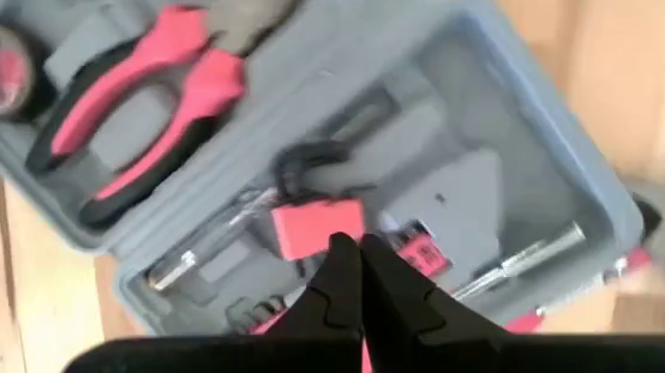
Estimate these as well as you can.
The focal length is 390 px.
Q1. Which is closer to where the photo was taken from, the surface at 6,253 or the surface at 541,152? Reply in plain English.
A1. The closer one is the surface at 541,152.

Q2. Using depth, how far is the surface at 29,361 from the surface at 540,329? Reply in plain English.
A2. That's roughly 0.288 m.

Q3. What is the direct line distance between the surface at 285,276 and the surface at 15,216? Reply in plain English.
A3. That's roughly 0.151 m.

